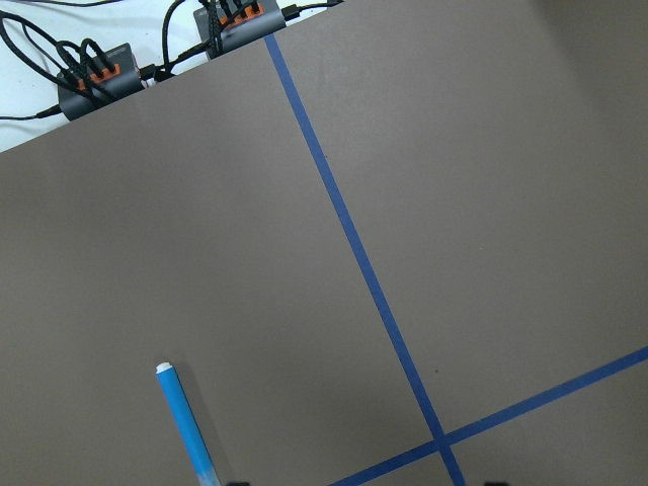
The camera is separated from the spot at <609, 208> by 0.41 m.
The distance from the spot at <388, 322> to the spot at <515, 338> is 0.11 m.
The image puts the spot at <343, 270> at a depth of 0.42 m.
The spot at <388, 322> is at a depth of 0.41 m.
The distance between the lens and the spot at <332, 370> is 0.41 m.
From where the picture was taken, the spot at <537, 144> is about 0.42 m away.
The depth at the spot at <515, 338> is 0.41 m.
